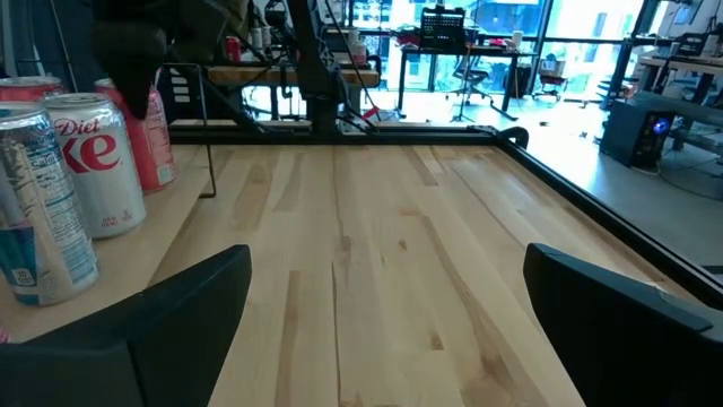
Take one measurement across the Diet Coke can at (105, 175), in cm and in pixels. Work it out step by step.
True size: about 12.5 cm
Endpoints: (78, 94), (125, 232)
Size in pixels = sqrt((125 - 78)^2 + (232 - 94)^2) = 146 px
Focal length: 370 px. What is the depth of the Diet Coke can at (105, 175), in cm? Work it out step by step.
Distance = focal length * true size / size in pixels = 370 * 12.5 / 146 = 31.7 cm
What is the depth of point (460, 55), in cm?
358.9
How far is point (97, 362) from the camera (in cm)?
5.2
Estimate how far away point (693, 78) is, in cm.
321.9
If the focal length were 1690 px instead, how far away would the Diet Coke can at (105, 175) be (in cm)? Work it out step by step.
Distance = focal length * true size / size in pixels = 1690 * 12.5 / 146 = 144.7 cm
